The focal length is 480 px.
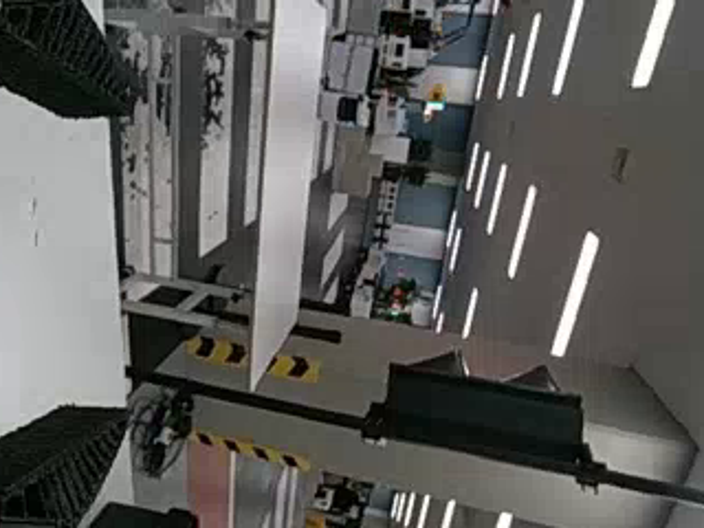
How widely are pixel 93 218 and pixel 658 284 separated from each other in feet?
11.106

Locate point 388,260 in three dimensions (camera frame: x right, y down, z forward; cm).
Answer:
(103.2, -9.9, 1435.5)

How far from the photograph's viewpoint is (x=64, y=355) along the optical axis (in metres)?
0.561

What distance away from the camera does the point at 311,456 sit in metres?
2.791

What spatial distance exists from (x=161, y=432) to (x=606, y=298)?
10.798ft

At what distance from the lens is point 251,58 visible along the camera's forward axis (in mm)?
3006

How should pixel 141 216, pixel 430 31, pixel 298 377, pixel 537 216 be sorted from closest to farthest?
pixel 141 216 < pixel 298 377 < pixel 537 216 < pixel 430 31

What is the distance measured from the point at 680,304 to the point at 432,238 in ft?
36.895

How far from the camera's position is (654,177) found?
11.134ft

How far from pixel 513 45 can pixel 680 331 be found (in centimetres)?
769.9

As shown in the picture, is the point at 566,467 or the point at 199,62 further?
the point at 199,62

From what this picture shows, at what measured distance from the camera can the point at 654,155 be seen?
11.299 feet

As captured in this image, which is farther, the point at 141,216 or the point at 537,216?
the point at 537,216

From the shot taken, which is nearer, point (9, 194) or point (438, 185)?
point (9, 194)

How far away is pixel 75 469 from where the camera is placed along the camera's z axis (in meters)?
0.157

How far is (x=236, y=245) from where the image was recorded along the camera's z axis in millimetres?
3302

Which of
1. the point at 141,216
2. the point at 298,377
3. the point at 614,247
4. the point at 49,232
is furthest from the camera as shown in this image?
the point at 614,247

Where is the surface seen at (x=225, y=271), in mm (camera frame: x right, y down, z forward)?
(-855, 52, 3149)

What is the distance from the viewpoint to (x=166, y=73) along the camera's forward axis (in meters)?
1.991

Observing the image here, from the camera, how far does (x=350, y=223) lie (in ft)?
31.939

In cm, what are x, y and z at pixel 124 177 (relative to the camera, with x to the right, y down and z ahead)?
(-90.9, -34.7, 182.5)

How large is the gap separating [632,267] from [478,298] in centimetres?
507.4

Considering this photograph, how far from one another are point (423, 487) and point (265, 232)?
6.715 ft
